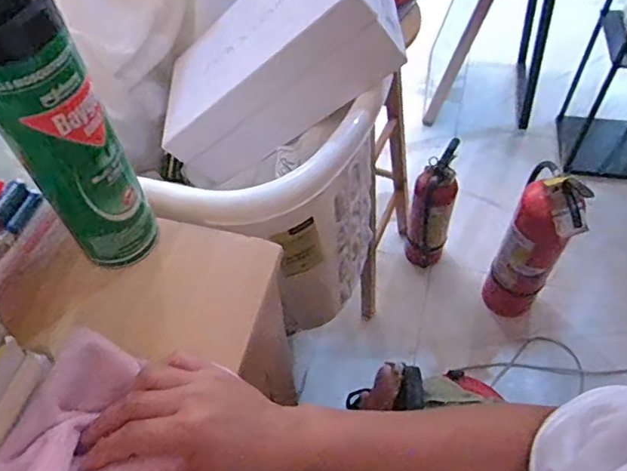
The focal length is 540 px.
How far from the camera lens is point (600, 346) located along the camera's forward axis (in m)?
1.408

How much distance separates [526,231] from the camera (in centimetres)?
122.2

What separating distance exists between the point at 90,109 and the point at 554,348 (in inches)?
53.56

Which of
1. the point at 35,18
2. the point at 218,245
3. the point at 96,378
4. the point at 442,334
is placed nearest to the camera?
the point at 35,18

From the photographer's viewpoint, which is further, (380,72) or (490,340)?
(490,340)

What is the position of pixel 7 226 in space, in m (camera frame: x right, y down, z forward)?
(-0.226, -0.007, 0.400)

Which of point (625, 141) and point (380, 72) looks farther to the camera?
point (625, 141)

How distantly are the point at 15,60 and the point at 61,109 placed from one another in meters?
0.039

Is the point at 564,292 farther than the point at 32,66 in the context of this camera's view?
Yes

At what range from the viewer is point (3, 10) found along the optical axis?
27.9 centimetres

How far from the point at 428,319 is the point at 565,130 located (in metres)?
0.889

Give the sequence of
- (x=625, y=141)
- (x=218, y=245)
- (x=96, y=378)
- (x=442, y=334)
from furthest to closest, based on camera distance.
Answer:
(x=625, y=141), (x=442, y=334), (x=218, y=245), (x=96, y=378)

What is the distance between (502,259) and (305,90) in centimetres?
86.4

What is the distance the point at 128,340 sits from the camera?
40.6 cm

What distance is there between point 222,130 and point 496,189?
1290 millimetres

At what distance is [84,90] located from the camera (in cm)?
33.4

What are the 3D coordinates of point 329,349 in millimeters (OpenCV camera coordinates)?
(41, 293, 1389)

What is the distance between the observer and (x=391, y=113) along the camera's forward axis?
1203 millimetres

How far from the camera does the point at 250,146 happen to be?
26.34 inches

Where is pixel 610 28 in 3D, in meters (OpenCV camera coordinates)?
(0.769, -0.537, 1.409)

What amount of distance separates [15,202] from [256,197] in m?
0.238

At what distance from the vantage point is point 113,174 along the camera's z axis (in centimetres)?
38.5

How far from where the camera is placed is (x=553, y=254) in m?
1.224
